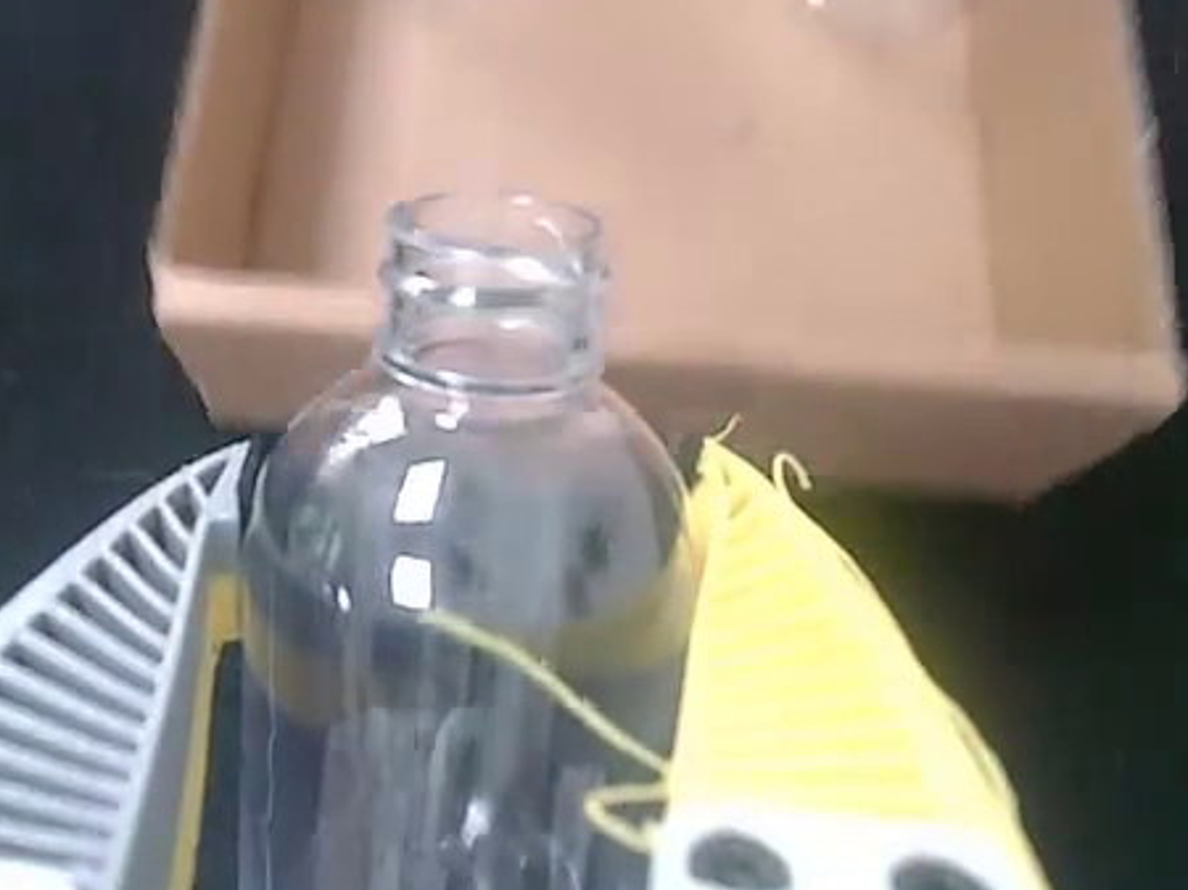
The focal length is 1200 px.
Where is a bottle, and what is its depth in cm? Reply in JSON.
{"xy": [471, 479], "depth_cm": 10.8}
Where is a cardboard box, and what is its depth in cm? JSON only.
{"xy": [893, 254], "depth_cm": 25.4}
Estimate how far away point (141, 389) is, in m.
0.25
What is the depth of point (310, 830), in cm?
11.2
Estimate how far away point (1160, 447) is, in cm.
23.4
